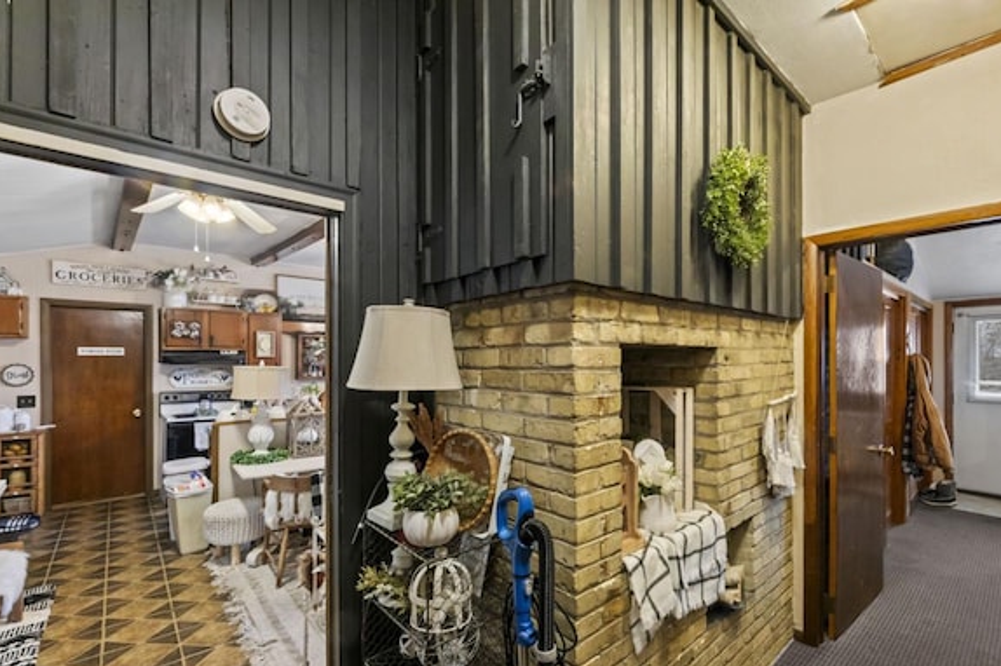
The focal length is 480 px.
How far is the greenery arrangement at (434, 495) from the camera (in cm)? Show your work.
Edge pixels: (393, 490), (487, 493)
Physical size ≈ 28.8 cm
Apparent size = √((487 - 393)² + (493 - 490)²) = 94 px
Depth = focal length · physical size / apparent size = 480 · 28.8 / 94 = 147.1 cm
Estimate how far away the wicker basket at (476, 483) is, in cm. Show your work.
Edge pixels: (461, 428), (461, 532)
Physical size ≈ 35.0 cm
Apparent size = 532 - 428 = 104 px
Depth = focal length · physical size / apparent size = 480 · 35.0 / 104 = 161.5 cm
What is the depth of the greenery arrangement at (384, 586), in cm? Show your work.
Edge pixels: (358, 574), (407, 597)
Physical size ≈ 17.6 cm
Apparent size = √((407 - 358)² + (597 - 574)²) = 54 px
Depth = focal length · physical size / apparent size = 480 · 17.6 / 54 = 156.4 cm
